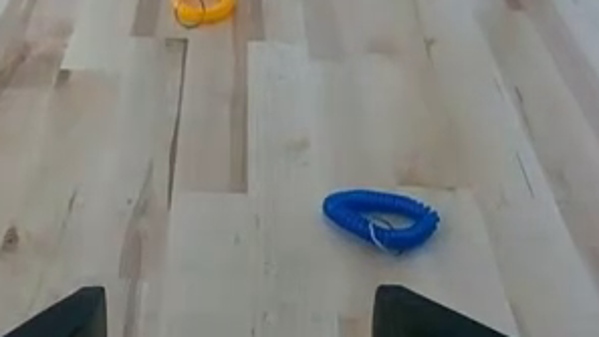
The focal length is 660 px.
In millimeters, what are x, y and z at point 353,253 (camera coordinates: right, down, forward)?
(27, 45, 352)

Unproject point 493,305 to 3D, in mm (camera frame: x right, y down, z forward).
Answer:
(93, 68, 339)

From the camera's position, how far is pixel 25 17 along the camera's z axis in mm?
477

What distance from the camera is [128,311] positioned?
305mm

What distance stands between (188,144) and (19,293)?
139mm

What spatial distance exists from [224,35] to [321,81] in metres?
0.085

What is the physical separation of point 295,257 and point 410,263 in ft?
0.196

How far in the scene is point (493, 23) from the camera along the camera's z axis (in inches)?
21.23

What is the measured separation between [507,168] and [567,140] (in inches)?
2.12

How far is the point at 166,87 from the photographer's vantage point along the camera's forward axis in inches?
17.06

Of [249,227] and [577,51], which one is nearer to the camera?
[249,227]

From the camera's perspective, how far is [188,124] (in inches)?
16.16

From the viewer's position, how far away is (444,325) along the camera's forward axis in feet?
0.304

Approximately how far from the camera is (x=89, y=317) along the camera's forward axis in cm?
8.6

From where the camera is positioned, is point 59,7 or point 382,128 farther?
point 59,7

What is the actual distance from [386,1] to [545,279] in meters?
0.274

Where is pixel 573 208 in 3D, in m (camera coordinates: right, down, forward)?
(0.152, 0.024, 0.399)

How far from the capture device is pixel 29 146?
1.241 feet

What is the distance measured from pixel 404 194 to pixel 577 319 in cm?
10.7

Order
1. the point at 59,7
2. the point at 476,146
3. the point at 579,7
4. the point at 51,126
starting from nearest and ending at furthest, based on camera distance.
the point at 51,126 → the point at 476,146 → the point at 59,7 → the point at 579,7

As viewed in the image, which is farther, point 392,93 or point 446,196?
point 392,93

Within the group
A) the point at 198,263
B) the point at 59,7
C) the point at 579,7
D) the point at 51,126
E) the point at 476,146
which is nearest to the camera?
the point at 198,263

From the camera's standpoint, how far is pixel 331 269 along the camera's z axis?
0.342m
